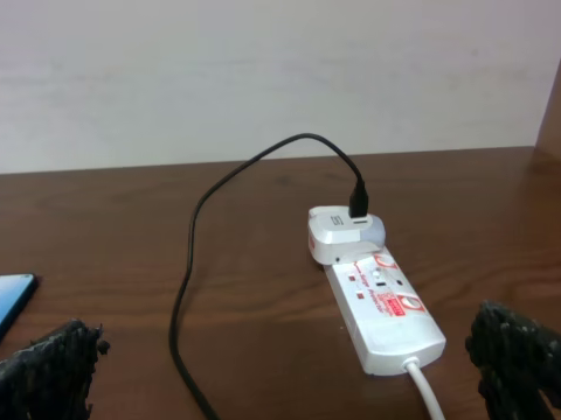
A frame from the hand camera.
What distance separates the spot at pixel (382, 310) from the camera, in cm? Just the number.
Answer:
29.5
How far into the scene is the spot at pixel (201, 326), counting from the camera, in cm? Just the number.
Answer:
30.7
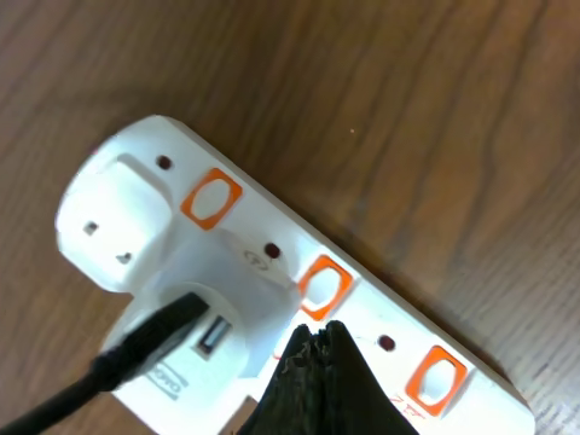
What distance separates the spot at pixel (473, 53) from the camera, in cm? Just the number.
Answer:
15.1
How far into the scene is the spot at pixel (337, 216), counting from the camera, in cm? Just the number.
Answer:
16.8
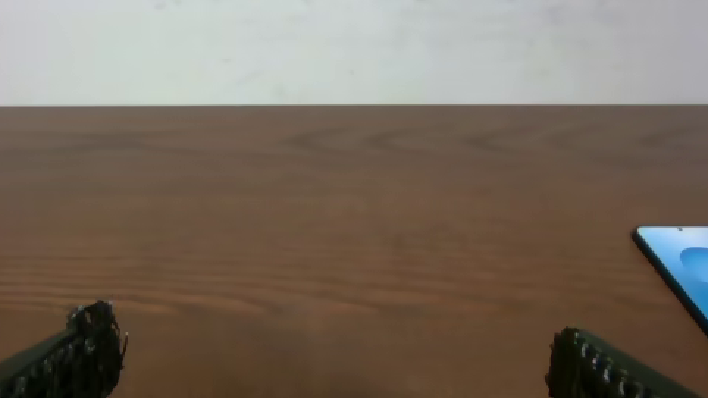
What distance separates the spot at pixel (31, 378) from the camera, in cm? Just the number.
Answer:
7.4
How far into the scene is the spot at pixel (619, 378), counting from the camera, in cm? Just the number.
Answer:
7.9
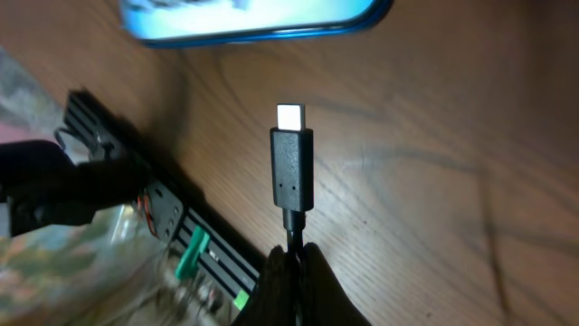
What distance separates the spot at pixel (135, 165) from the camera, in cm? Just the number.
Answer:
38.3
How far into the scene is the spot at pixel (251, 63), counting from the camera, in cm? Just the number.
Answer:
31.3
